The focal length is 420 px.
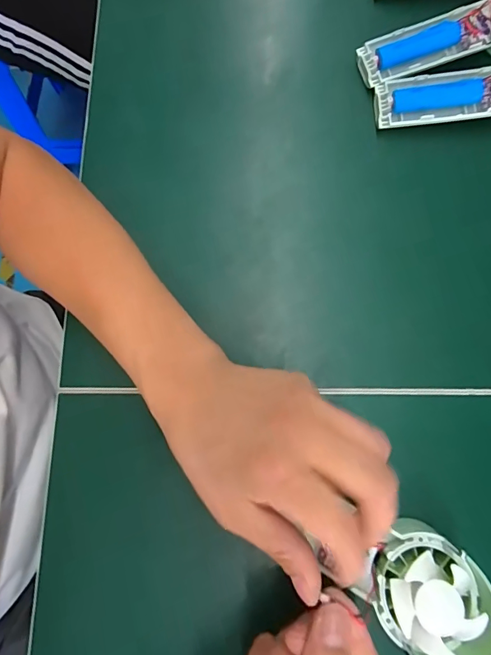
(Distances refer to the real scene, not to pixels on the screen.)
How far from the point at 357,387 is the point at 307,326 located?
56 mm

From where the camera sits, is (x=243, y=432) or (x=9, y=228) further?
(x=9, y=228)

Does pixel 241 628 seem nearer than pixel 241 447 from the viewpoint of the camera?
No

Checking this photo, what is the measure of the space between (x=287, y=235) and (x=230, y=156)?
0.302ft

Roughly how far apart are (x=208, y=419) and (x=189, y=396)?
0.019 meters

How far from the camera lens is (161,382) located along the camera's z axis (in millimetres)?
248

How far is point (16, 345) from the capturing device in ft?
1.144

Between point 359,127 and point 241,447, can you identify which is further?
point 359,127

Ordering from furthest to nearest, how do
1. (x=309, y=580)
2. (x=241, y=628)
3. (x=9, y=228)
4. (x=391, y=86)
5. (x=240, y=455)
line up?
(x=391, y=86) > (x=241, y=628) > (x=9, y=228) > (x=309, y=580) > (x=240, y=455)

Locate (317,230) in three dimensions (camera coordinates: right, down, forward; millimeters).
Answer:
(59, -81, 334)

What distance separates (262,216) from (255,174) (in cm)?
3.9

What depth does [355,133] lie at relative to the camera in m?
0.338

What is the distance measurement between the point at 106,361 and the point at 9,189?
0.137 metres

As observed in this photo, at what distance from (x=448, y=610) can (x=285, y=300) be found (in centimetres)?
20.6

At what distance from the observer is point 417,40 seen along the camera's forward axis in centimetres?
32.4

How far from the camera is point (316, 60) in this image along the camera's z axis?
0.348m

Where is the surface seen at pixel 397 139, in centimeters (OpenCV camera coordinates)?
(12.7, -15.9, 33.4)

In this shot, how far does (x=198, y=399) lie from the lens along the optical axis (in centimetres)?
23.7

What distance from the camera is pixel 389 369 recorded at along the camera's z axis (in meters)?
0.318

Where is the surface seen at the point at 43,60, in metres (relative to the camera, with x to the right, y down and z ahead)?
(-0.302, -0.401, 0.569)

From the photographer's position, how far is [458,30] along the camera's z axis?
322 mm

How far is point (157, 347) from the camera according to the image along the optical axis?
25.1 centimetres

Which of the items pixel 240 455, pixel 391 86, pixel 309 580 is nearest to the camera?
pixel 240 455
